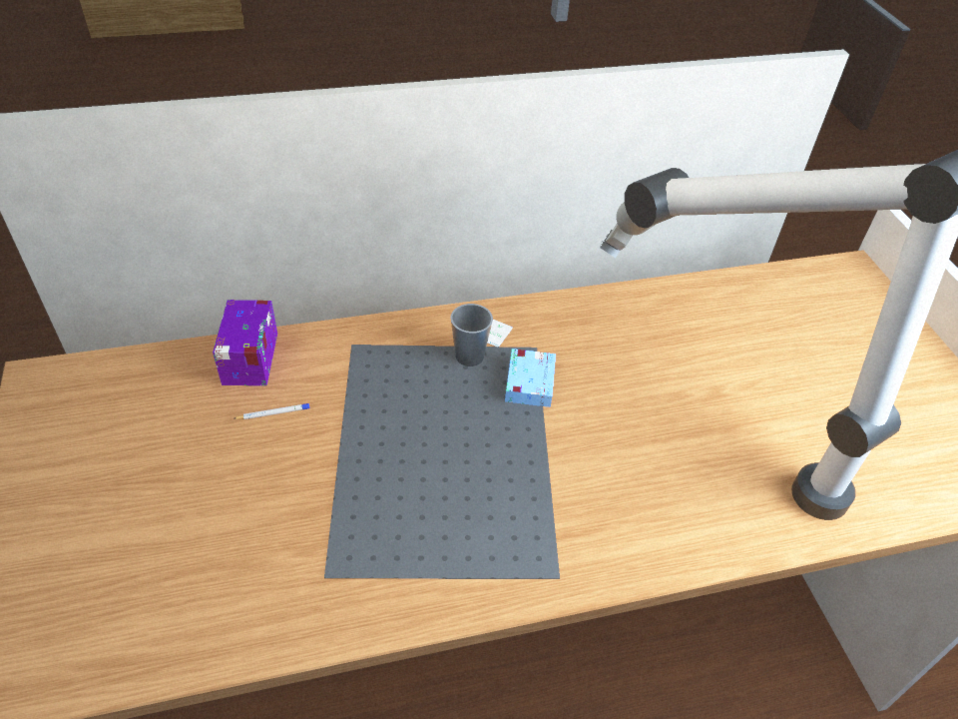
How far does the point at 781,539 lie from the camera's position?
3.660 feet

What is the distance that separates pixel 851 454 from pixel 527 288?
0.891 metres

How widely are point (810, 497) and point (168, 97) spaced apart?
3.024m

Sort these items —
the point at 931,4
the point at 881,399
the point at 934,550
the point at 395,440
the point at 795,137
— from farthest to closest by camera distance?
the point at 931,4 → the point at 795,137 → the point at 934,550 → the point at 395,440 → the point at 881,399

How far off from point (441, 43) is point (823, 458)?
3.116 metres

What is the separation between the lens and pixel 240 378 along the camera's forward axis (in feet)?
4.096

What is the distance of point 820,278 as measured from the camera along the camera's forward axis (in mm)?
1502

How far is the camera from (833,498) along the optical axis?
1.123 metres

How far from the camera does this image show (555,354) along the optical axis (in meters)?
1.298

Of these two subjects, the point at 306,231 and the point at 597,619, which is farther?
the point at 597,619

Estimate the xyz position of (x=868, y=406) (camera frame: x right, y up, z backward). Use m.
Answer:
(0.476, -0.058, -1.001)

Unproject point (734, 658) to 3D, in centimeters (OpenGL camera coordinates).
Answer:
(56.0, -65.3, -179.1)

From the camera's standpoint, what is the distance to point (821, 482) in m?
1.117

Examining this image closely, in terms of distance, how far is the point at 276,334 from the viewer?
133.3 centimetres

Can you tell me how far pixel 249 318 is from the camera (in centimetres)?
125.7

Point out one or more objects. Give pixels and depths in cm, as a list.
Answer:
- pen (273,411): 121.9 cm

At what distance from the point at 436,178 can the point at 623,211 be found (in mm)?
506

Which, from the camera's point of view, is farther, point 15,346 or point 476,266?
point 15,346
